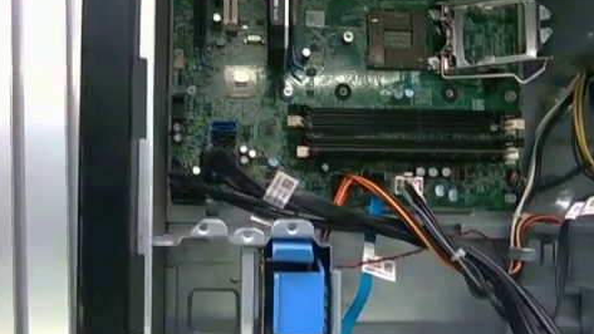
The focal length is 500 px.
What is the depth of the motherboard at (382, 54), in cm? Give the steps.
Physical size ≈ 23.8 cm
Edge pixels: (172, 50), (521, 58)
Apparent size = √((521 − 172)² + (58 − 50)²) = 349 px
Depth = focal length × physical size / apparent size = 500 × 23.8 / 349 = 34.1 cm
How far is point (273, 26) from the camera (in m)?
0.28
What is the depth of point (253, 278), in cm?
21.1
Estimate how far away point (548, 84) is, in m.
0.36
